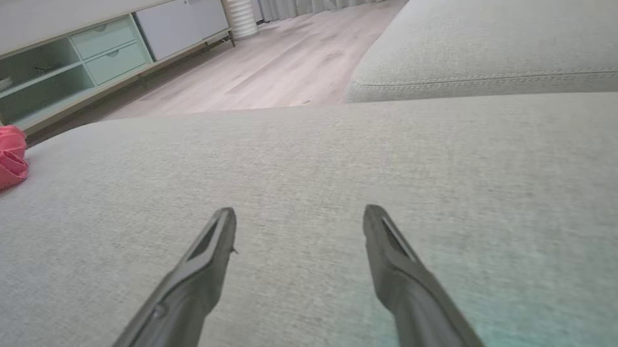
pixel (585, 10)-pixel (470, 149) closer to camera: pixel (470, 149)
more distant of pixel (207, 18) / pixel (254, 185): pixel (207, 18)
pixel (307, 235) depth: 14.0 centimeters
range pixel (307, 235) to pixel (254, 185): 5.8 centimeters
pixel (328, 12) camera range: 335.7 centimeters
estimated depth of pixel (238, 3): 300.0 centimeters
